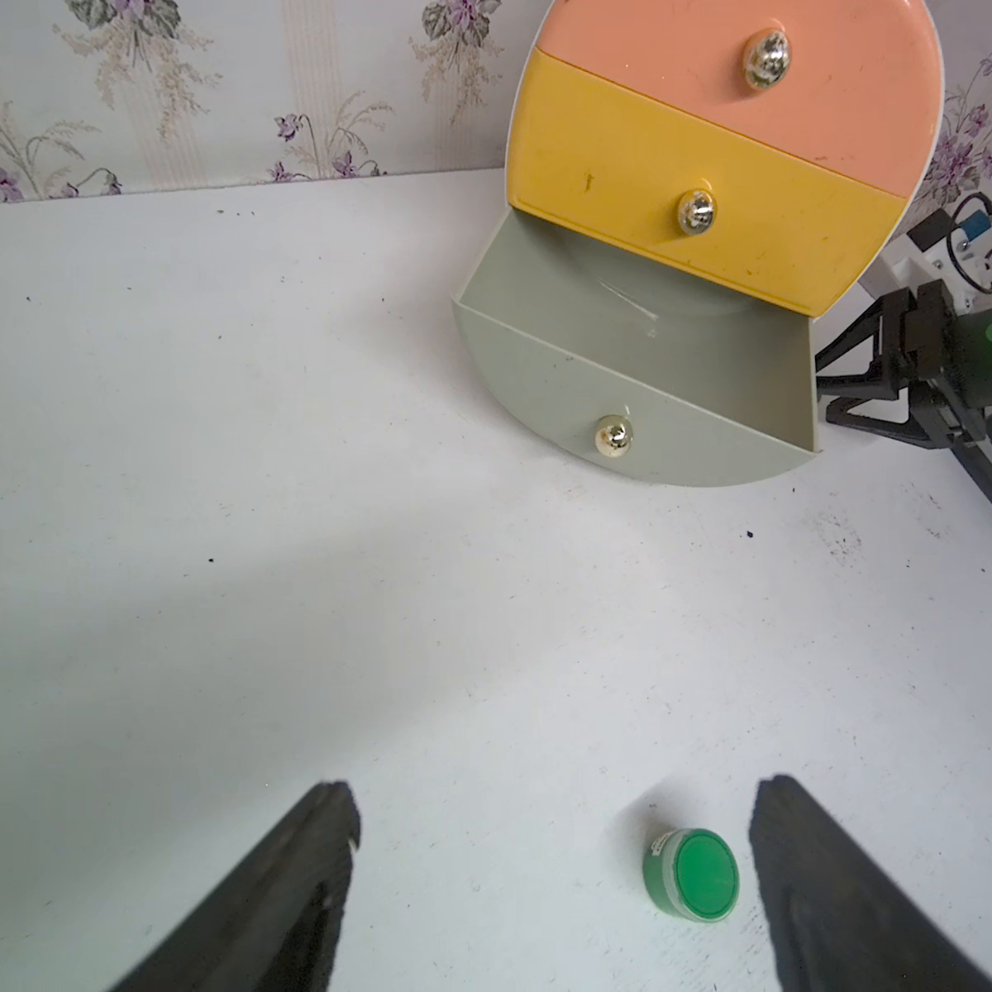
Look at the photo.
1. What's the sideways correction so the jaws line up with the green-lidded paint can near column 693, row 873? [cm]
5.9 cm to the right.
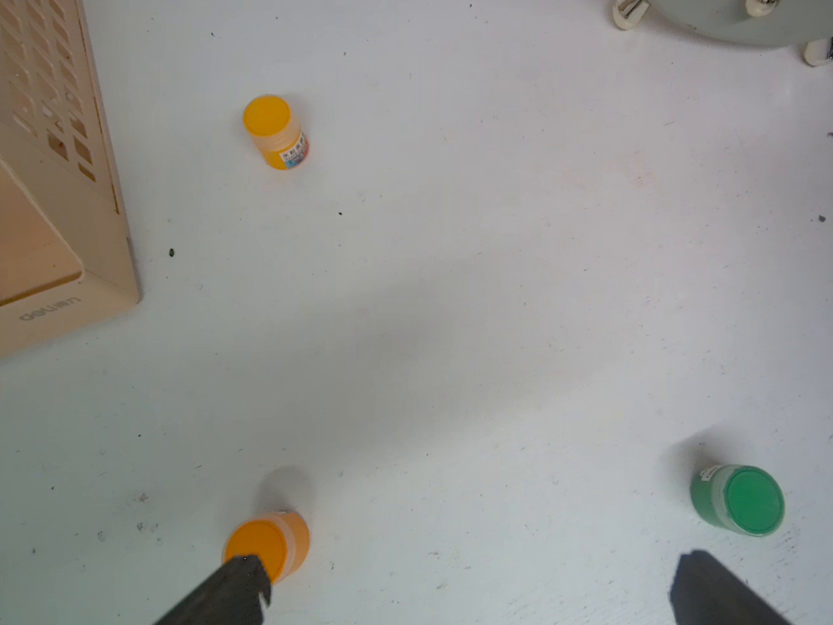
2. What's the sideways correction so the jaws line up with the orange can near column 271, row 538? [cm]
10.1 cm to the left.
